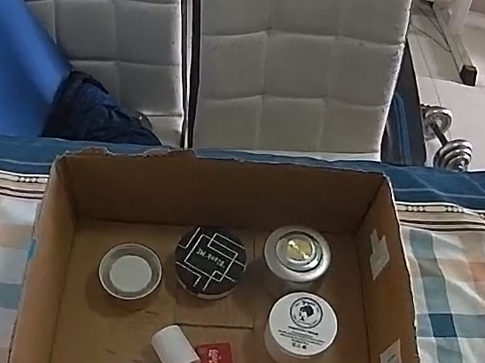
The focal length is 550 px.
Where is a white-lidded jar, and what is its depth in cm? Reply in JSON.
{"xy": [300, 328], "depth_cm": 50.1}
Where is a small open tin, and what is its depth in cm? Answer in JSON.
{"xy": [129, 269], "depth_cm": 55.3}
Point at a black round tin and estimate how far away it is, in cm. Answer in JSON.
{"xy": [210, 260], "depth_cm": 55.9}
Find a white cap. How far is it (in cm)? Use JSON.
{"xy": [174, 350], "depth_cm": 50.0}
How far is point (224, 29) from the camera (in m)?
0.913
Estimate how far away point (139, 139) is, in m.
1.083
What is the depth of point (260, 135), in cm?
108.7
